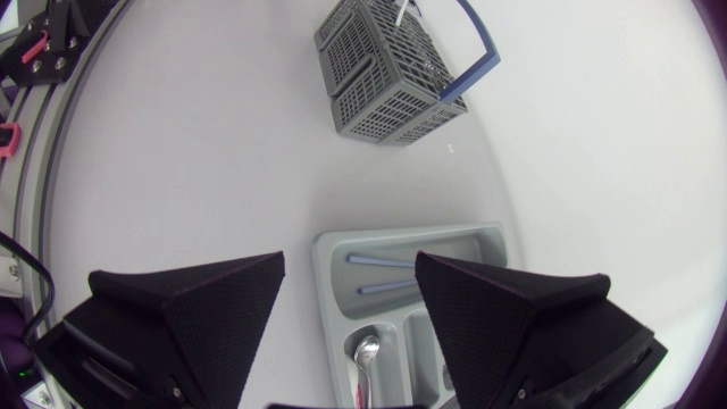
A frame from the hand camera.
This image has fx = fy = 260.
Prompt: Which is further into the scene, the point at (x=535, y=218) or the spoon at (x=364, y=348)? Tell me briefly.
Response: It would be the point at (x=535, y=218).

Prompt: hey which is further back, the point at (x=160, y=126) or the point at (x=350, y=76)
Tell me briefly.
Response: I'd go with the point at (x=350, y=76).

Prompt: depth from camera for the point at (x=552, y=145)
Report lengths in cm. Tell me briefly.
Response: Its depth is about 54.3 cm.

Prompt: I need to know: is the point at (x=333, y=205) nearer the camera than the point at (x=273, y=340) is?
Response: Nope

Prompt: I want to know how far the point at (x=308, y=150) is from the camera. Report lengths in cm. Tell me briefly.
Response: It's roughly 28.9 cm from the lens.

